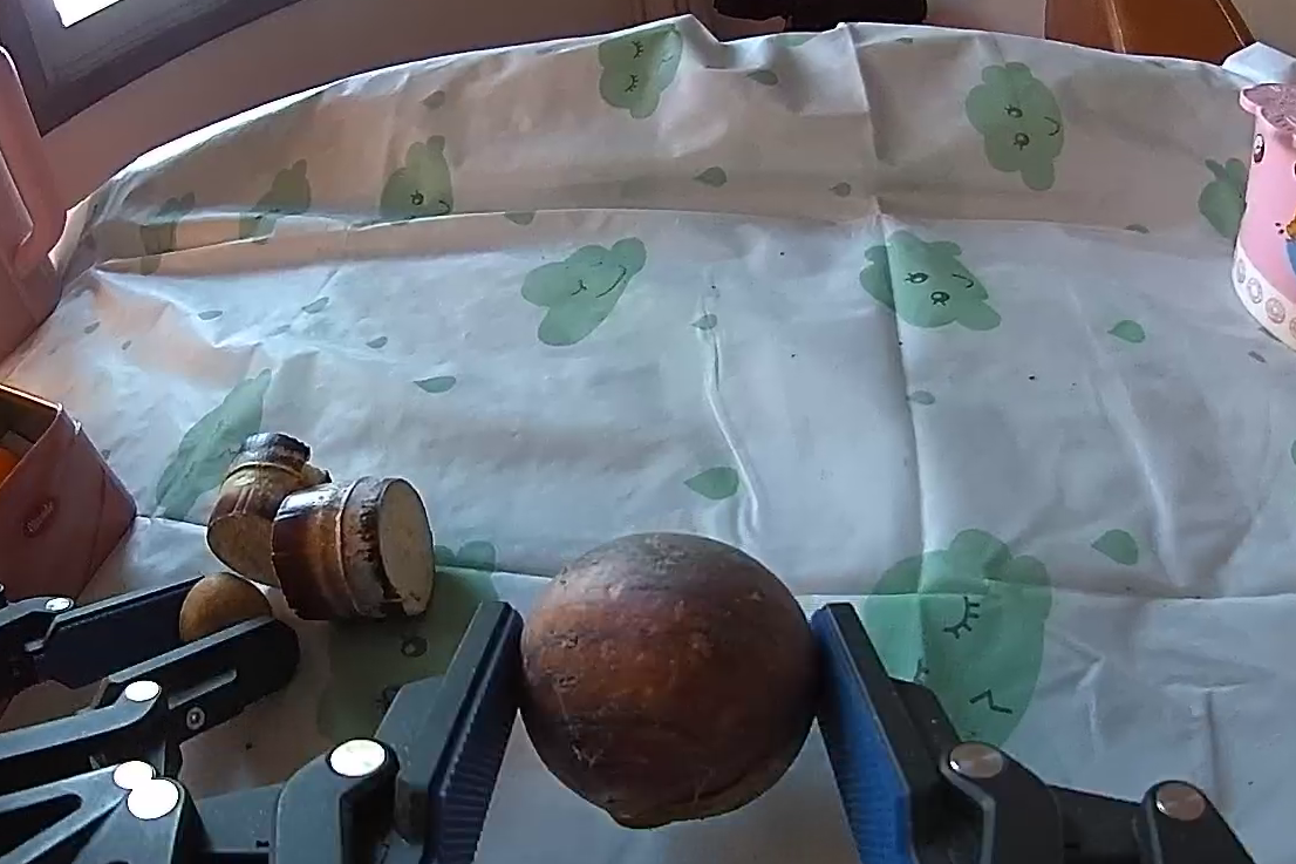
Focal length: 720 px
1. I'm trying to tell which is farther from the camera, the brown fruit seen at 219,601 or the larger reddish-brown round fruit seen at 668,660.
The brown fruit.
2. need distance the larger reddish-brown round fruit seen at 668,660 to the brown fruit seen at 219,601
approx 12.0 centimeters
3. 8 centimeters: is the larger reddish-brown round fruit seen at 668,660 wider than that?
no
